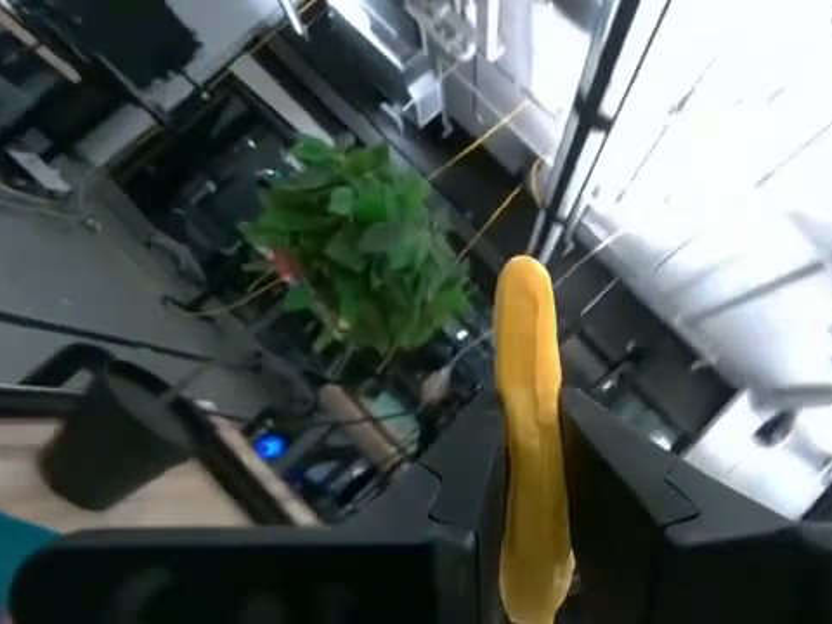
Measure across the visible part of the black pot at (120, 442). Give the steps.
Real size ~ 9.3 cm
Edges: (74, 411), (161, 473)
Apparent size = sqrt((161 - 74)**2 + (473 - 411)**2) = 107 px
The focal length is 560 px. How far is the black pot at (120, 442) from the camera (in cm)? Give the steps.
Distance = focal length * real size / apparent size = 560 * 9.3 / 107 = 48.7 cm
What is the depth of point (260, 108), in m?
4.885
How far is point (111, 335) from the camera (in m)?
3.165
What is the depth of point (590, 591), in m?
0.084
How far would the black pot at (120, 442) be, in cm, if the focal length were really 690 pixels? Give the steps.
Distance = focal length * real size / apparent size = 690 * 9.3 / 107 = 60.0 cm
